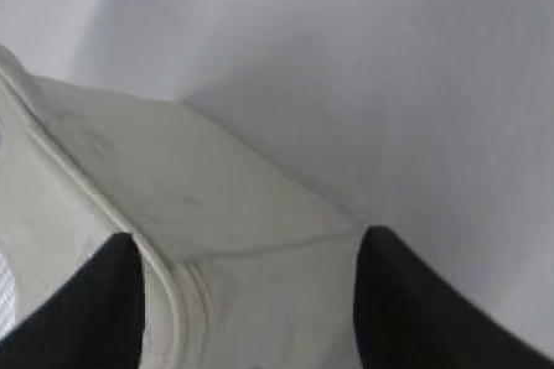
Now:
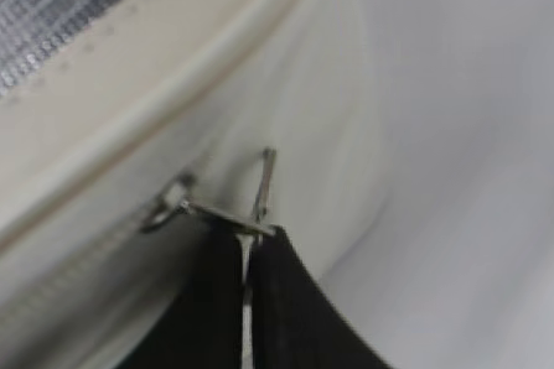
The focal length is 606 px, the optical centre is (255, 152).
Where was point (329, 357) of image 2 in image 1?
on the gripper
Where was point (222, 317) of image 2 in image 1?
on the gripper
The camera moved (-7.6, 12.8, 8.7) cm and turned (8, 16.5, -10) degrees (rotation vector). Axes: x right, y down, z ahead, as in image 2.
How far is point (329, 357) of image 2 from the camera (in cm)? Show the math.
Match in image 1: it moves with the camera, so can't triangulate
Depth by eye ≈ 7.6 cm
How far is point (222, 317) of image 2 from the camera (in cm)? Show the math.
Match in image 1: it moves with the camera, so can't triangulate
Depth by eye ≈ 8.6 cm
